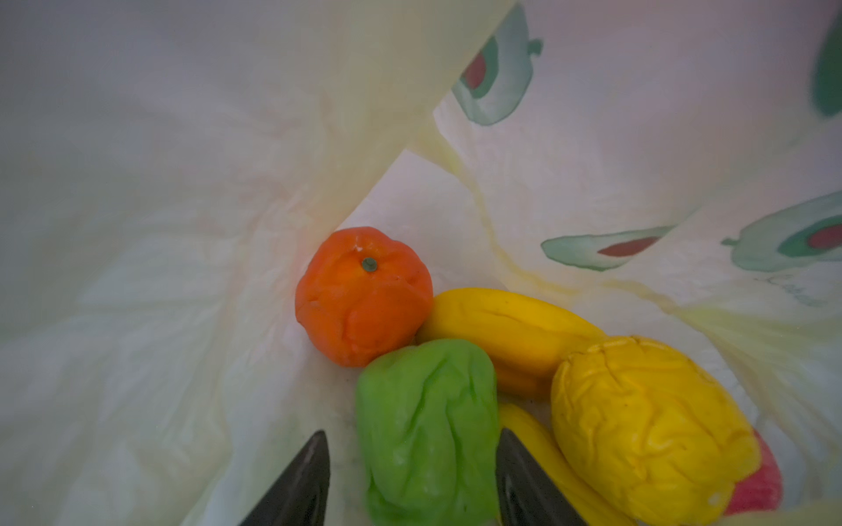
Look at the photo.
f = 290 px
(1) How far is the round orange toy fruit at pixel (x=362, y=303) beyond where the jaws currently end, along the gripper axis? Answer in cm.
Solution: Looks like 5.8 cm.
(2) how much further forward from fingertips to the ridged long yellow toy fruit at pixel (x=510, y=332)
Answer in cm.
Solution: Something like 7.3 cm.
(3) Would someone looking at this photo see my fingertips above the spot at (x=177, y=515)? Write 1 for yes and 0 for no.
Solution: 1.
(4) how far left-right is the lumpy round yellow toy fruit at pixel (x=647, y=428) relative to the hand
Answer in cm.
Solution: Maybe 8.5 cm right.
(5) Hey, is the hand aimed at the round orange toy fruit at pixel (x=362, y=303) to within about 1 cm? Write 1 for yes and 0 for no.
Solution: 0
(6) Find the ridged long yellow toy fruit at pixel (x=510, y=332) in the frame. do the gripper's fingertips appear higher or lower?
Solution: In the frame, the gripper's fingertips appear lower than the ridged long yellow toy fruit at pixel (x=510, y=332).
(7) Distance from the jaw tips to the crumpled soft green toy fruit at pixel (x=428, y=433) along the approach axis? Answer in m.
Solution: About 0.014 m along the axis.
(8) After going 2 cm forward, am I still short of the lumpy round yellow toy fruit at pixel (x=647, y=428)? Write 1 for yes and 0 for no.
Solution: 0
